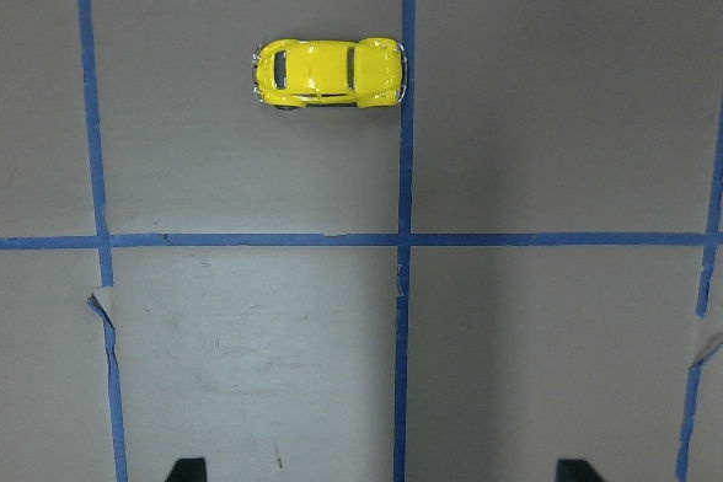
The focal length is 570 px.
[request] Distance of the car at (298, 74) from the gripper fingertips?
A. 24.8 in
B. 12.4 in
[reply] B
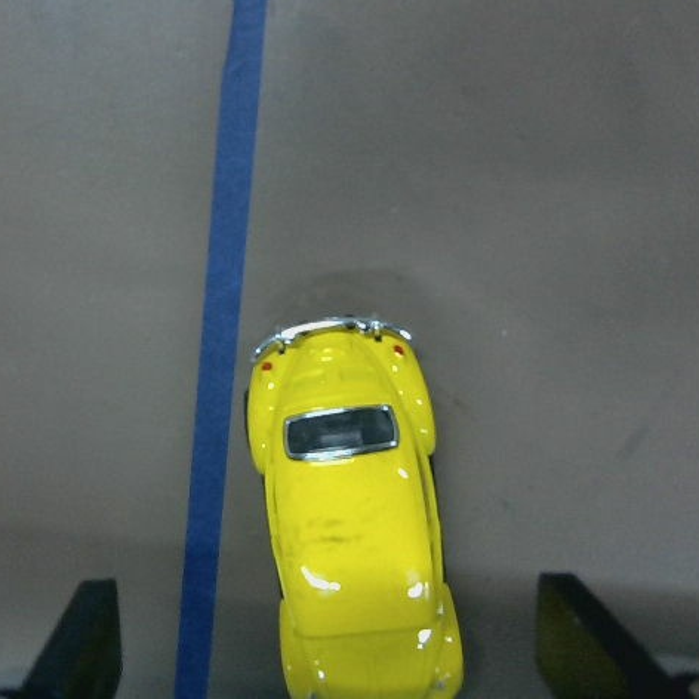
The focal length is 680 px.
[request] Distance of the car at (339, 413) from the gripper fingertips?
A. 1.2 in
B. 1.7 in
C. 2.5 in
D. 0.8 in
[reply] B
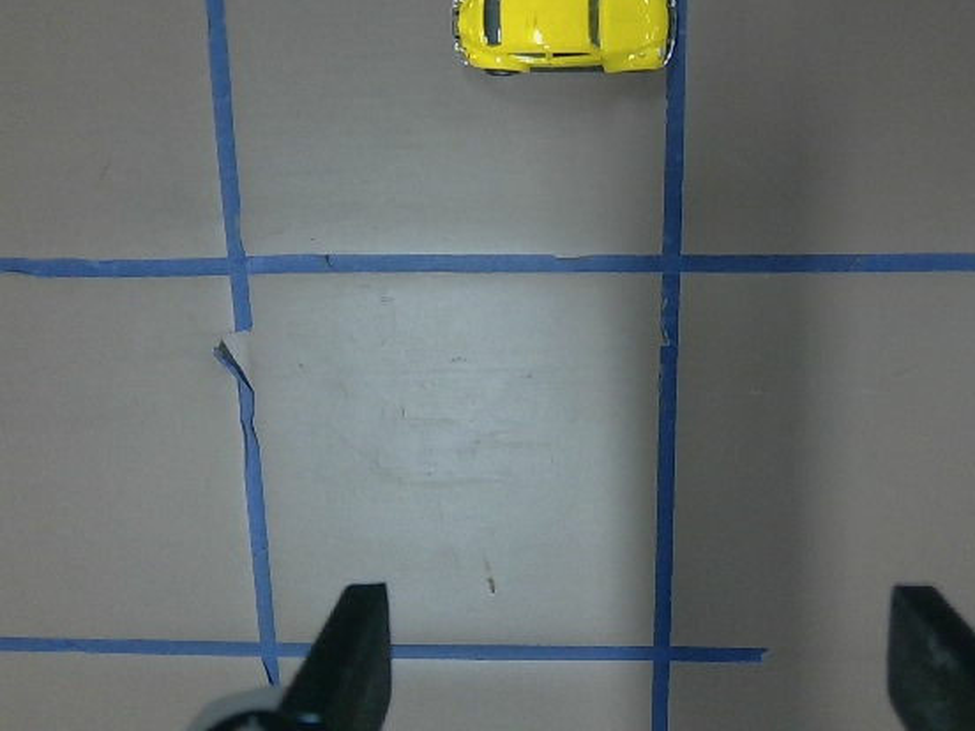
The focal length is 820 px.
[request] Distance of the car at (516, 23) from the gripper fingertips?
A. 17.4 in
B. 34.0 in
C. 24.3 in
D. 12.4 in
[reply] D
